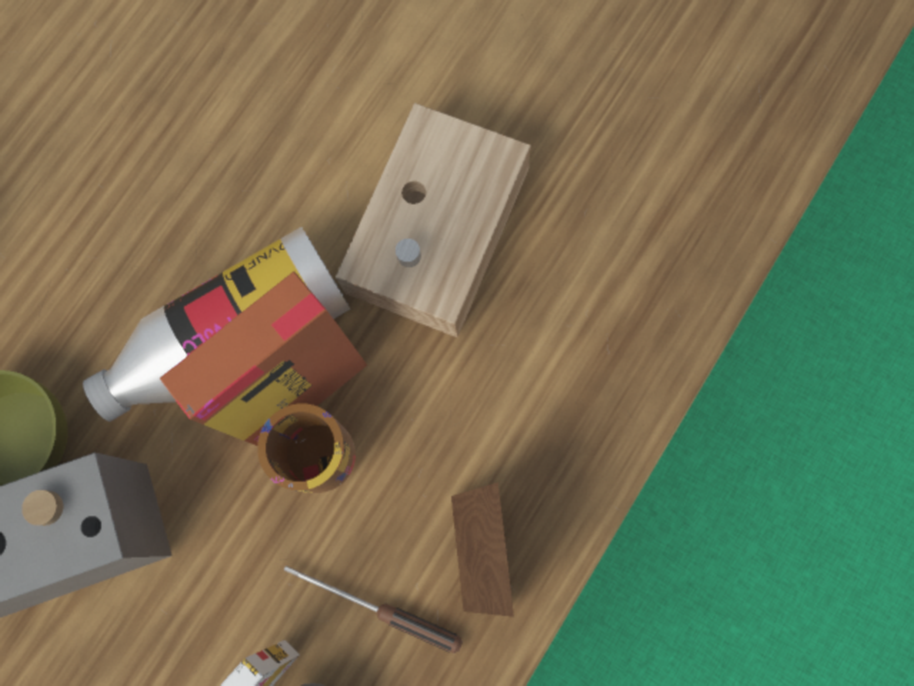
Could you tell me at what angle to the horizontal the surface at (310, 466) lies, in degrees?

about 0 deg

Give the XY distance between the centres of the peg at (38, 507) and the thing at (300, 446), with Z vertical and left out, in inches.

about 6 inches

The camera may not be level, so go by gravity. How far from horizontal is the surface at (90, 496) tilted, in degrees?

about 0 deg

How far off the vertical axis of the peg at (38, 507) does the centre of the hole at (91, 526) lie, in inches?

about 1 inch

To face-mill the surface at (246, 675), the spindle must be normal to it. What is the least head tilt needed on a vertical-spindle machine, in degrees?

about 1 deg

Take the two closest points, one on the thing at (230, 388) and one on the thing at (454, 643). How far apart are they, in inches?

about 3 inches

